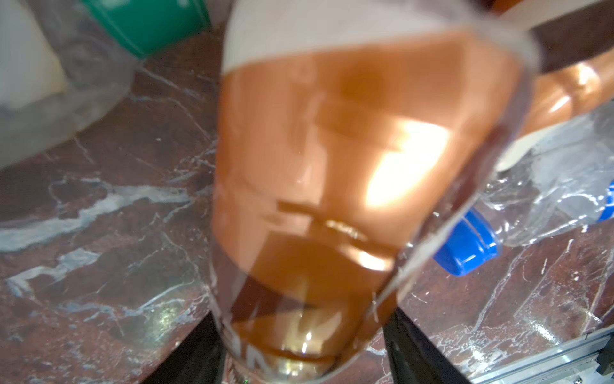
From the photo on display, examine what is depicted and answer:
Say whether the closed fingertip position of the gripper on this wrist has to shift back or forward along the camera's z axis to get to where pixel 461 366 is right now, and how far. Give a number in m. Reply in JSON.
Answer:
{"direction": "forward", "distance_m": 0.103}

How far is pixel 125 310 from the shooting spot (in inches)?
4.05

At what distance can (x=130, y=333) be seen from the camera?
0.356 feet

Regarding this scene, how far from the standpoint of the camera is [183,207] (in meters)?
0.09

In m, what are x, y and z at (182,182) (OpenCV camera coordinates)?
(-0.050, -0.003, 0.086)

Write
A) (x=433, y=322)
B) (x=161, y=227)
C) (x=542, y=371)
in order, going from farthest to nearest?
(x=542, y=371)
(x=433, y=322)
(x=161, y=227)

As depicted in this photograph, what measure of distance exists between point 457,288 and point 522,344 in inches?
5.33

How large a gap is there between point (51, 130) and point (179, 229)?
5.0 centimetres

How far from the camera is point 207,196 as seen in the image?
0.09 metres

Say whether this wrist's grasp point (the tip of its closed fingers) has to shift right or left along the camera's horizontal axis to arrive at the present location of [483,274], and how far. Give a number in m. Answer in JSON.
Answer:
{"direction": "right", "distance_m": 0.125}

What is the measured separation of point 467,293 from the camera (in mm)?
156

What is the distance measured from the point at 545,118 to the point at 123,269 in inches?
6.35

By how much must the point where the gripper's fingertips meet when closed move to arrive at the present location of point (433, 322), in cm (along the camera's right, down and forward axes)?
(9.6, 4.1, 6.7)

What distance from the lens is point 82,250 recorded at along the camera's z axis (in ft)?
0.29

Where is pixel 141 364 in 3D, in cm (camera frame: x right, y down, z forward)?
(-9.0, 8.8, 11.8)

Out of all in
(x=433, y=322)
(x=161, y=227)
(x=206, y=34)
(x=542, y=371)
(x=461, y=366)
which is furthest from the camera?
(x=542, y=371)

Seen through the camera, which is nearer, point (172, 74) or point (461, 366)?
point (172, 74)

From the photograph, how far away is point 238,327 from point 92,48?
0.09m

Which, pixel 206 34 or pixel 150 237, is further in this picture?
pixel 150 237

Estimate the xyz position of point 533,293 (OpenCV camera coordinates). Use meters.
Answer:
(0.184, 0.077, 0.174)

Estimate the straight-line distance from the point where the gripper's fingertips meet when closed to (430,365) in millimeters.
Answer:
49

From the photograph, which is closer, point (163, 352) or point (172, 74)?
point (172, 74)

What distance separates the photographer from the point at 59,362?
10.6 cm

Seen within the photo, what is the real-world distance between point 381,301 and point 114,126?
0.11 metres

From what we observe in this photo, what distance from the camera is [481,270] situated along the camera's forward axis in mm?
148

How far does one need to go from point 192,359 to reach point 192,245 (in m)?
0.04

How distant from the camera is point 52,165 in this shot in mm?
75
